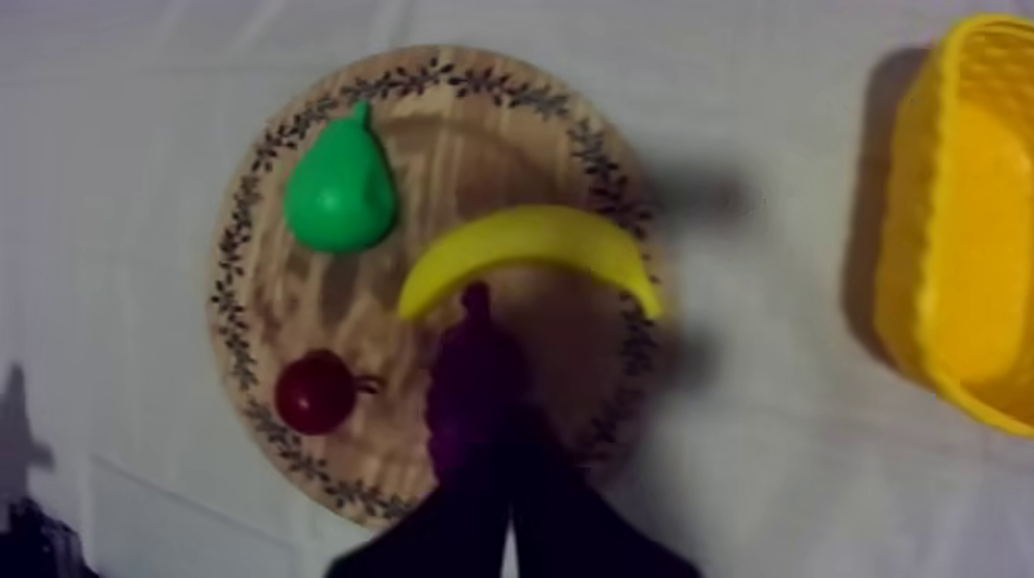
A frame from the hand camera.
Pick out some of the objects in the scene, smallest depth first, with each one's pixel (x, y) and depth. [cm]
1. yellow toy banana: [576, 239]; 31.1 cm
2. green toy pear: [340, 197]; 31.8 cm
3. yellow plastic basket: [954, 275]; 31.9 cm
4. red toy cherry: [314, 394]; 32.6 cm
5. round wooden board: [465, 134]; 35.6 cm

